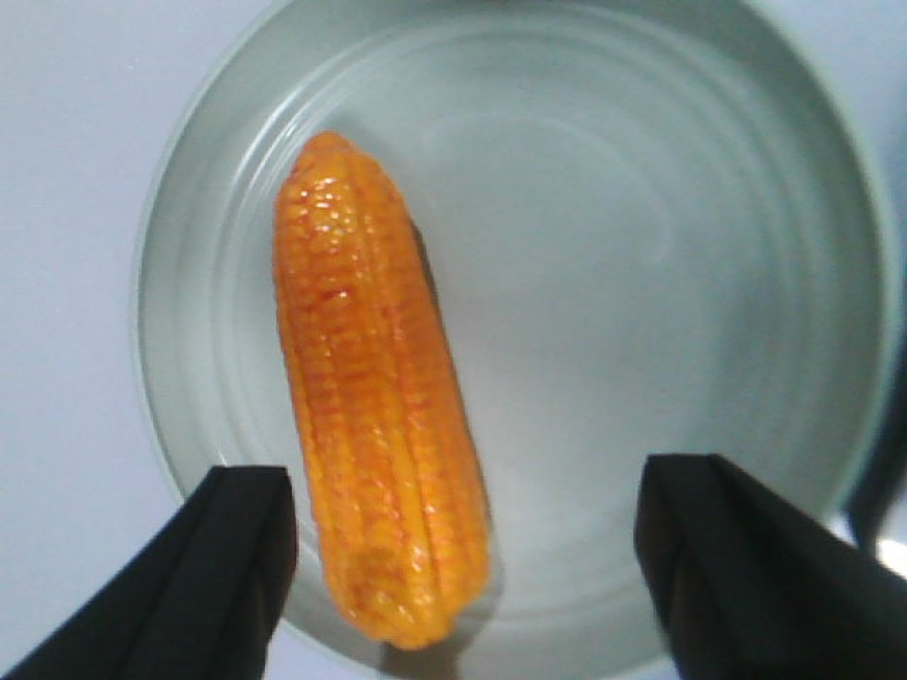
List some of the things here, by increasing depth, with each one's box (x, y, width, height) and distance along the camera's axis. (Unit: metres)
orange toy corn: [274, 132, 214, 517]; 0.167 m
pale green plate: [137, 0, 763, 680]; 0.185 m

